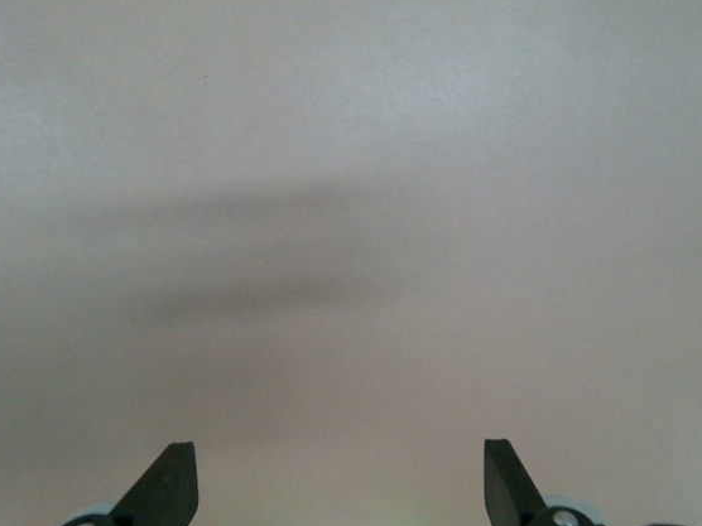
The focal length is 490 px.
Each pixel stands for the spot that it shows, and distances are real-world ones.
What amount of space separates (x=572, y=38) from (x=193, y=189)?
1.478 feet

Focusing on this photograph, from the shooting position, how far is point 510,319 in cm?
60.5

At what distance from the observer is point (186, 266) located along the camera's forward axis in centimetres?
59.7

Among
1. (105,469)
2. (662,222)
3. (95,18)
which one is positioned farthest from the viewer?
(105,469)

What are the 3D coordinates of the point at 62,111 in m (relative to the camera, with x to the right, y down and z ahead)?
(-0.317, -0.167, 0.550)

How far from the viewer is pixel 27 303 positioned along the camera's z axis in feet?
2.008

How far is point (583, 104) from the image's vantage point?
1.743 feet

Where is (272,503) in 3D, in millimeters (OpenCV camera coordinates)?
(-110, 338, 683)

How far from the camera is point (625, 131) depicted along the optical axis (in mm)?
537

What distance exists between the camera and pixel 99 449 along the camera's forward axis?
0.662 m

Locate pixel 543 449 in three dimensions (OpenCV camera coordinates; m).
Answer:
(0.264, 0.256, 0.651)

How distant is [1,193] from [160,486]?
58.7cm

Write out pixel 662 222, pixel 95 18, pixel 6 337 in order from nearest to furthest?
pixel 95 18
pixel 662 222
pixel 6 337

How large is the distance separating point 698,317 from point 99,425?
0.790m

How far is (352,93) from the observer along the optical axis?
1.766ft

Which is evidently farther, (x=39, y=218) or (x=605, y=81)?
(x=39, y=218)

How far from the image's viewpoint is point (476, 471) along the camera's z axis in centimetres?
66.0

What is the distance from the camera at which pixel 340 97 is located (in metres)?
0.540

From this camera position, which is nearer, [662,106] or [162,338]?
[662,106]

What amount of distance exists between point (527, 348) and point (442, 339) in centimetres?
11.0

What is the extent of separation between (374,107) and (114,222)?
0.330 m

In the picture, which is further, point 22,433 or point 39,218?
point 22,433

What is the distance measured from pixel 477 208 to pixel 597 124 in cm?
16.2
